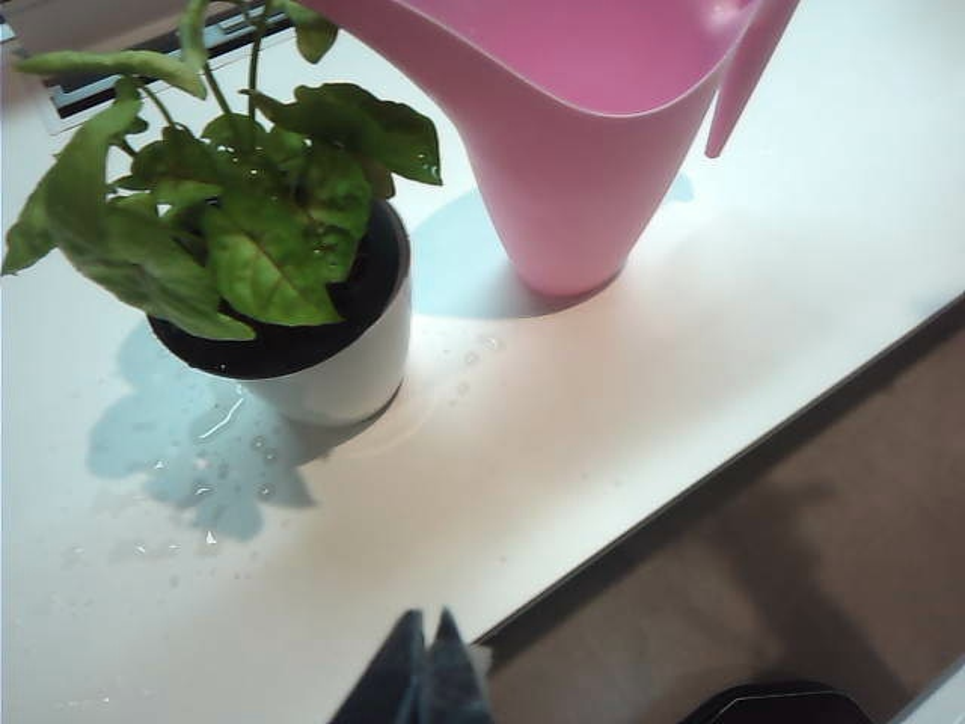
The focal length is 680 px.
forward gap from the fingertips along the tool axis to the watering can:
26.7 centimetres
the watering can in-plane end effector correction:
6.0 centimetres right, 1.2 centimetres up
